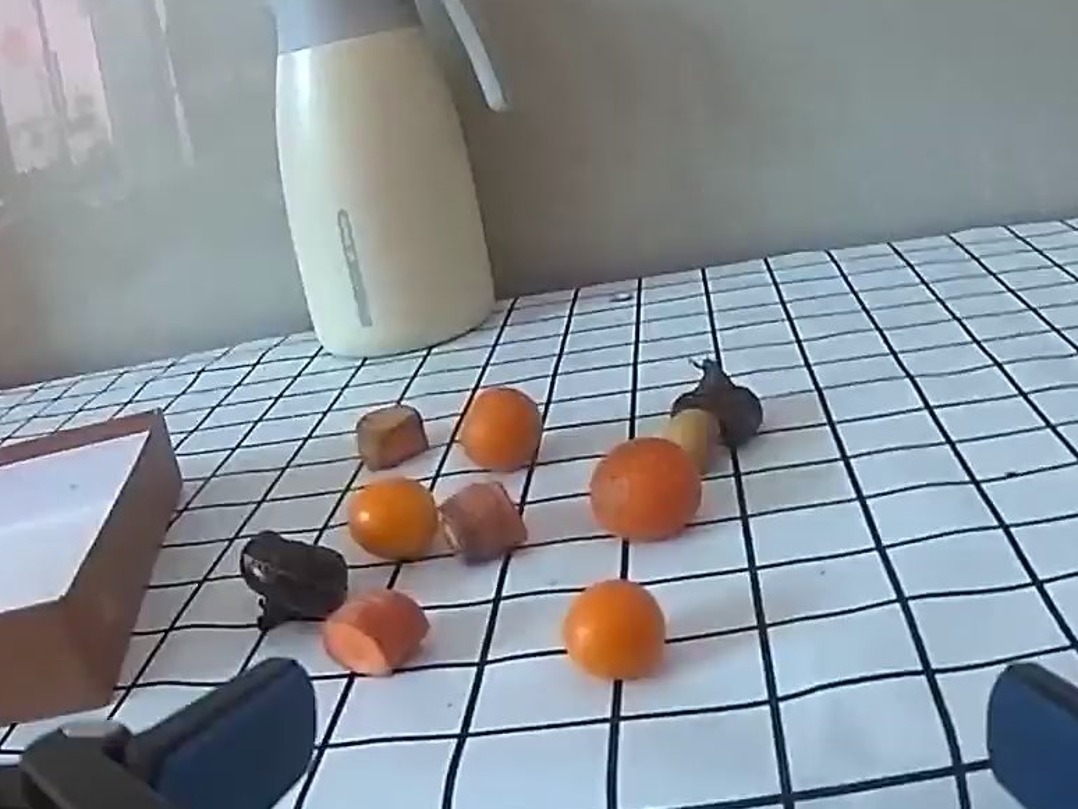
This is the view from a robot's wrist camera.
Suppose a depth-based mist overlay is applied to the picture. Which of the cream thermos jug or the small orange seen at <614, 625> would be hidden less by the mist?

the small orange

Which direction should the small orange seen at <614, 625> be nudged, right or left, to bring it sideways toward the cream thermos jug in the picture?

left

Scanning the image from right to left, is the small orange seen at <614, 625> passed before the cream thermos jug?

yes

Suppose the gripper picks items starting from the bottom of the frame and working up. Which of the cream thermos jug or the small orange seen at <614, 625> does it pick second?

the cream thermos jug

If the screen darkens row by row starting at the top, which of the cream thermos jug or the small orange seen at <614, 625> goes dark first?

the cream thermos jug

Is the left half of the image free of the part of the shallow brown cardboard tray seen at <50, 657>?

no

